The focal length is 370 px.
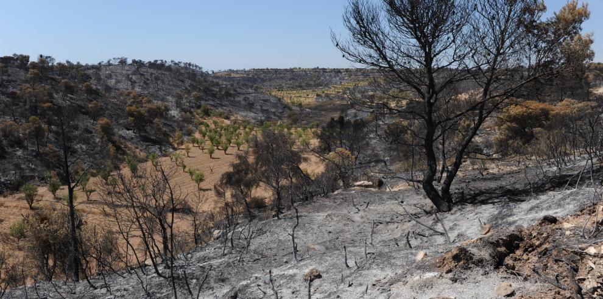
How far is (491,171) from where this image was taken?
12.8m

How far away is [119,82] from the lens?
65250 millimetres

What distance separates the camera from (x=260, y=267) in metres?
8.12

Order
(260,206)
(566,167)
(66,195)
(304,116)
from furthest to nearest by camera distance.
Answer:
(304,116) → (66,195) → (260,206) → (566,167)

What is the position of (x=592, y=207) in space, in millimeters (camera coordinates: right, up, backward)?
(3822, -760, -4871)

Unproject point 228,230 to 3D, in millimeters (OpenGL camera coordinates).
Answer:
(-2472, -2728, -12484)

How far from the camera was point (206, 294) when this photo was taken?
711cm

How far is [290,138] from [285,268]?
24.9 metres

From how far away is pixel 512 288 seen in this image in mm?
3918

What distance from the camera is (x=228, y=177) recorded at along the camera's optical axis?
28172mm

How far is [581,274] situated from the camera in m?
3.74

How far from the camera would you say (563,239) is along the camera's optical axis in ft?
14.8

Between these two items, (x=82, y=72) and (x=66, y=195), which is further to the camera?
(x=82, y=72)

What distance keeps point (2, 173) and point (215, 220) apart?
22.0 meters

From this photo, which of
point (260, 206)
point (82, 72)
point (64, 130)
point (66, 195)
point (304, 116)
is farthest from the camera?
point (304, 116)

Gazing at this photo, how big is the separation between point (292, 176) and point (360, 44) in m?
15.4

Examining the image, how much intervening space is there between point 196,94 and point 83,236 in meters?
55.2

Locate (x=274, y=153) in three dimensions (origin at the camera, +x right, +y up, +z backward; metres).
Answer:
(-1.63, -0.22, -22.34)

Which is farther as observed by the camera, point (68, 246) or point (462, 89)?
point (68, 246)

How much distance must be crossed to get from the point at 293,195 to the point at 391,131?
11033 millimetres

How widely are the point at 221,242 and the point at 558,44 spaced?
984cm

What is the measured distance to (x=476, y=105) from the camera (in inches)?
297
